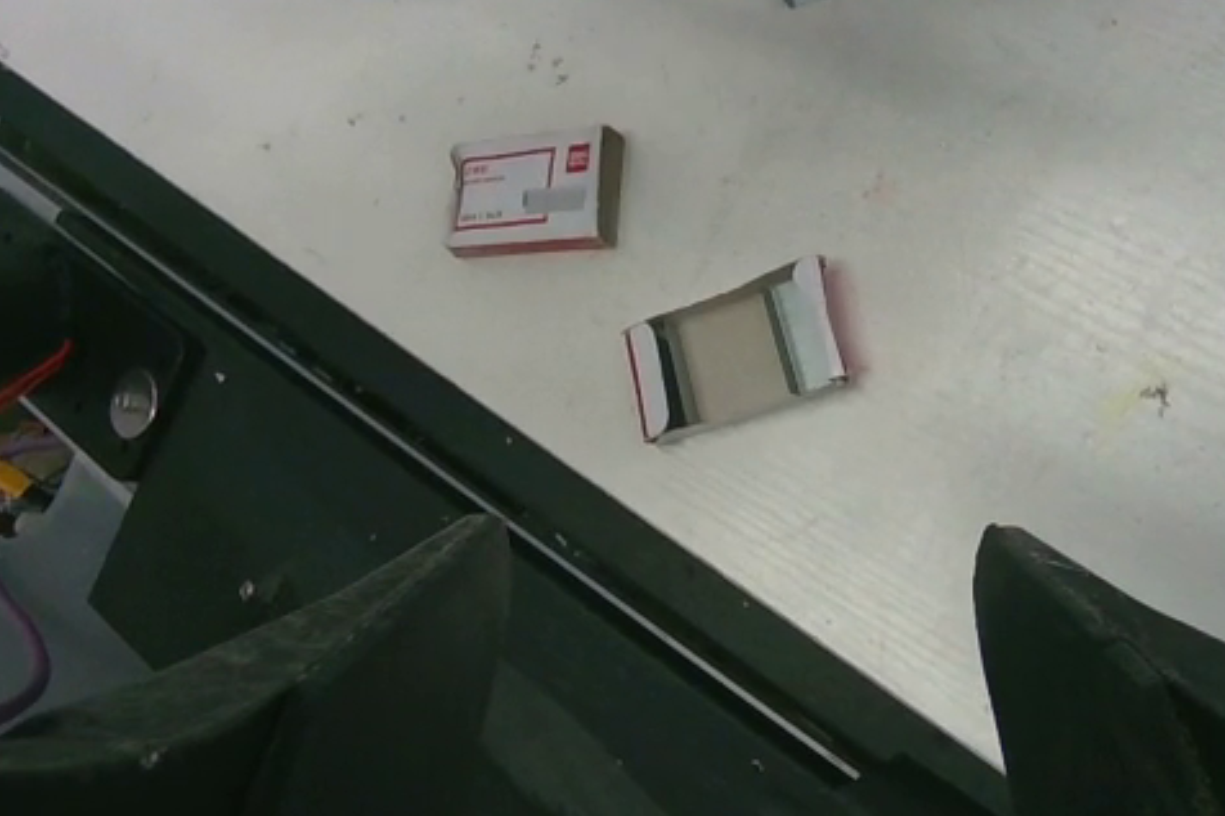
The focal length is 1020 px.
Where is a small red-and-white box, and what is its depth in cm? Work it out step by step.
Pixel: (534, 194)
Opposite edges: (532, 134), (540, 252)
Apparent size = √((540 - 532)² + (252 - 134)²) = 118 px
True size ≈ 4.2 cm
Distance from the camera = focal length × true size / apparent size = 1020 × 4.2 / 118 = 36.3 cm
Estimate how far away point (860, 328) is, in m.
0.300
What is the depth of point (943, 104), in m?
0.297
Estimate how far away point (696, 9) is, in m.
0.340
